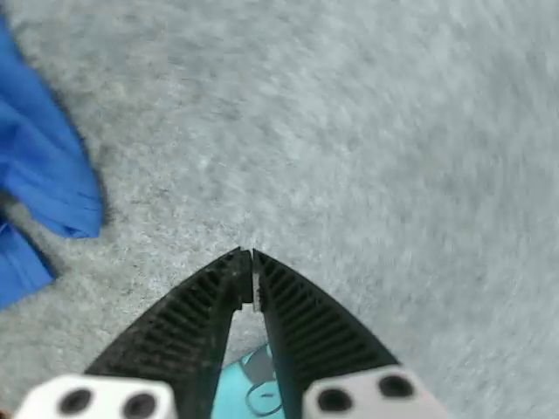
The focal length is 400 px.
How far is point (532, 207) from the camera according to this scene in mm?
258

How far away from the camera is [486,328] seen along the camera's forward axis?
278 millimetres

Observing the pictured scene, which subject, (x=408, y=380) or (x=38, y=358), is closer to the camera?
(x=408, y=380)

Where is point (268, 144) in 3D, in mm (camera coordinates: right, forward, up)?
(-3, 228, 34)

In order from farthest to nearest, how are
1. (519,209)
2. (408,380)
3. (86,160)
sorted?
(519,209) → (86,160) → (408,380)

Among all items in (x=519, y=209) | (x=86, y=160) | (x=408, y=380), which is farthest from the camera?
(x=519, y=209)

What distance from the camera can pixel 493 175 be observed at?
24.9 cm

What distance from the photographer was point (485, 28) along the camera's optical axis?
22.6cm

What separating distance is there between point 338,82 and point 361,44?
24 millimetres

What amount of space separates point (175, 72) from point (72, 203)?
0.299 feet

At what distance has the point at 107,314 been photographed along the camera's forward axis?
24.2cm

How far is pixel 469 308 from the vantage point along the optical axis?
0.892ft

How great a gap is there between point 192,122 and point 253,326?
132 mm

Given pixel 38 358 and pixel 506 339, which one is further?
pixel 506 339

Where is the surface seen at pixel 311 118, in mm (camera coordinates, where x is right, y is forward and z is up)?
(21, 227, 49)

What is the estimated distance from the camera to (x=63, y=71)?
0.207 m

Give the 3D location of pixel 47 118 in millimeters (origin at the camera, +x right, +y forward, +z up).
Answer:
(-118, 207, 44)

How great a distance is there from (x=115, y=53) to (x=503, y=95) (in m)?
0.221

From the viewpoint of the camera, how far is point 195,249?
0.782ft

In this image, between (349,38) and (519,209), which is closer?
(349,38)

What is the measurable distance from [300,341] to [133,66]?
0.177 metres

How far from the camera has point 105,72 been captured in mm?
209

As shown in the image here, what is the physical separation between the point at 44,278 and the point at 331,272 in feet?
0.557
